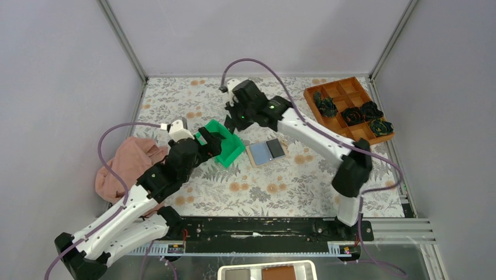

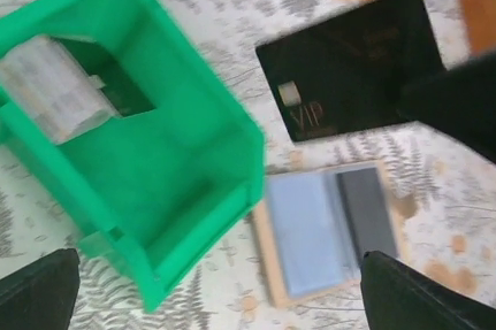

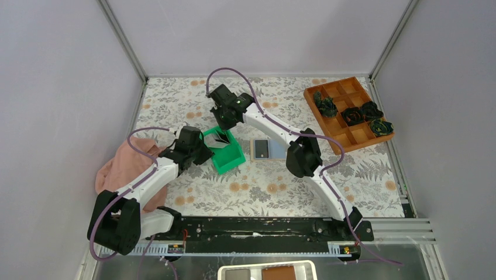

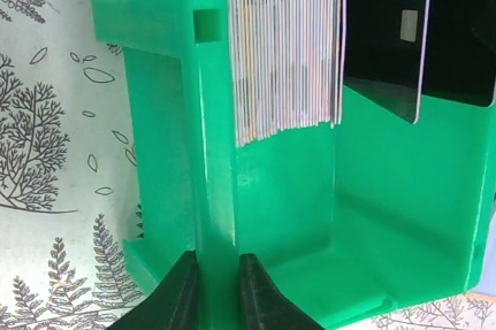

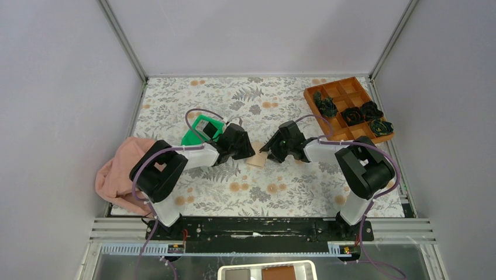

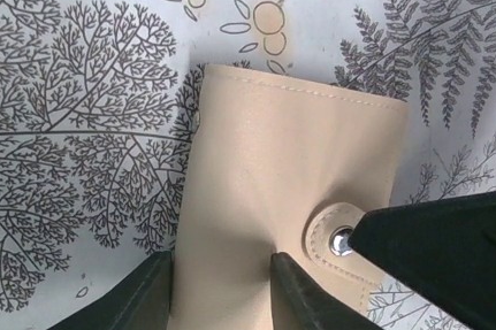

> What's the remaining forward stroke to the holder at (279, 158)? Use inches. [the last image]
0.7 in
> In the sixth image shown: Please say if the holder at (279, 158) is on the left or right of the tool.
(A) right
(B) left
A
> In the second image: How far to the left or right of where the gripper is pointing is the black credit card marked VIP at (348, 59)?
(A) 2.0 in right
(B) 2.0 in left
A
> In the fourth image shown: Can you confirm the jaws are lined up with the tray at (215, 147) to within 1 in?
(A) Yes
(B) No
B
